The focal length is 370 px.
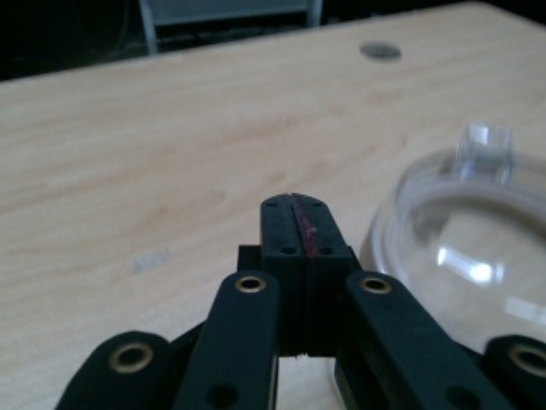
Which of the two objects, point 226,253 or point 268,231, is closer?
point 268,231

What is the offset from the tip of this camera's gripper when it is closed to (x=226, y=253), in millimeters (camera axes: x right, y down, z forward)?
(-33, 22, 114)

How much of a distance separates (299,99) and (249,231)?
17.1 cm

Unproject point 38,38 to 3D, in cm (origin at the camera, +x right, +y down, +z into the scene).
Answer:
(-81.5, -57.8, 123.8)

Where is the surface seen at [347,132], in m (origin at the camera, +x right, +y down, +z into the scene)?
(0.064, -0.063, 0.324)

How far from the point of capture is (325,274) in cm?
8.1

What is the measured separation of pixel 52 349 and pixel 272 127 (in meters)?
0.230

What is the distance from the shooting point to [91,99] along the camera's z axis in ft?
1.127

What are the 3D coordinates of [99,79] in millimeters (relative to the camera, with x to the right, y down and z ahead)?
(-178, -129, 371)

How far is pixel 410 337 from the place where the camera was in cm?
5.9

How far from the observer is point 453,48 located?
456 millimetres

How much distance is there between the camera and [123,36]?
150.6cm

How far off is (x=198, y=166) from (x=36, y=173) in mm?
122

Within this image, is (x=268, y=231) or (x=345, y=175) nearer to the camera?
(x=268, y=231)

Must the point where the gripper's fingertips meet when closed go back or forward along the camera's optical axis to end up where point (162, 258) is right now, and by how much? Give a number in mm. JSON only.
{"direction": "forward", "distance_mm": 110}

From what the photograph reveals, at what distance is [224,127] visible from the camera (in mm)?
322

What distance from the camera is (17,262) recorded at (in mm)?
216

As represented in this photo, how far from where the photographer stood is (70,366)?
176 mm

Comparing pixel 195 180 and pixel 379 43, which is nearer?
pixel 195 180

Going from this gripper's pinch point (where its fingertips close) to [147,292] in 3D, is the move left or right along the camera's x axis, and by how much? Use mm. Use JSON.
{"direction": "left", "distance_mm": 75}

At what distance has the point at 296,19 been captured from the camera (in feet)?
5.350

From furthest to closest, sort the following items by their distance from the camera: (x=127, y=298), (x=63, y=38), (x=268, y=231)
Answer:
(x=63, y=38), (x=127, y=298), (x=268, y=231)

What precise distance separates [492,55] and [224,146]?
35.5 centimetres

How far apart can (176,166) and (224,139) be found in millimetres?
50

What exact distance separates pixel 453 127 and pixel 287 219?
0.293m

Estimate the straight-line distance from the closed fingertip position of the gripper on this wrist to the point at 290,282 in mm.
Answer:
33

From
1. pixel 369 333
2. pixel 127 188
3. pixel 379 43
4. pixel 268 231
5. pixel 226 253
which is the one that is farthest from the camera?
pixel 379 43
